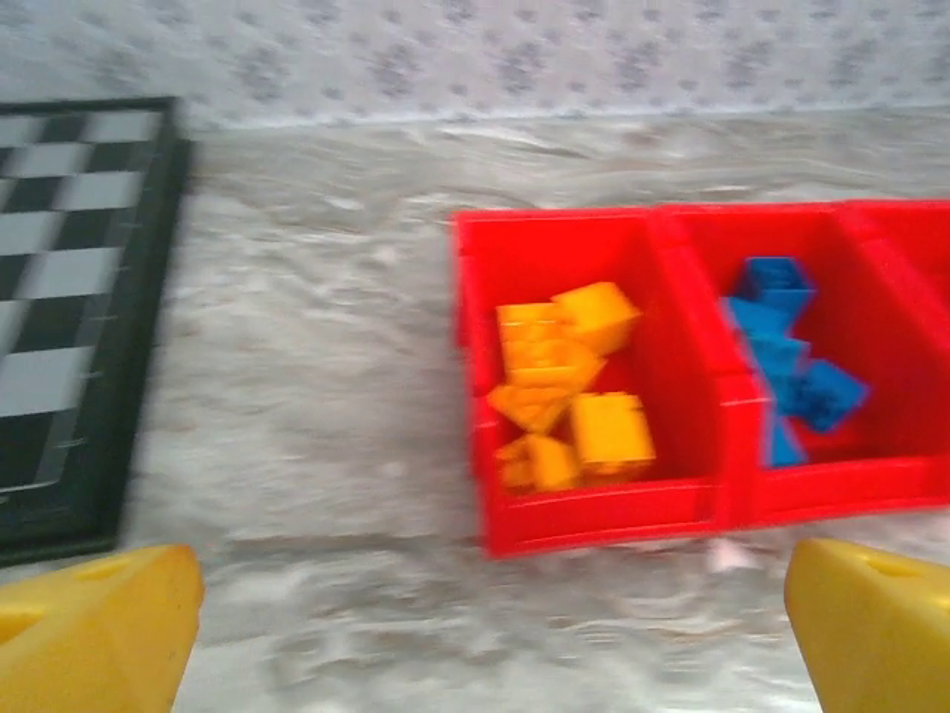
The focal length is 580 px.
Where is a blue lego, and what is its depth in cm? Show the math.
Position in the image: (777, 282)
Edges: (745, 267), (812, 299)
Size in the image = sqrt((812 - 745)^2 + (299 - 267)^2) = 74 px
Actual size: about 4.4 cm
Distance from the camera = focal length * actual size / size in the image = 580 * 4.4 / 74 = 34.5 cm
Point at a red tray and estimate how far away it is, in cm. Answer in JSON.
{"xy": [876, 259], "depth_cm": 32.5}
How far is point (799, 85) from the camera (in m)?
0.596
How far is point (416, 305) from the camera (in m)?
0.392
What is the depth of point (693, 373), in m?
0.283
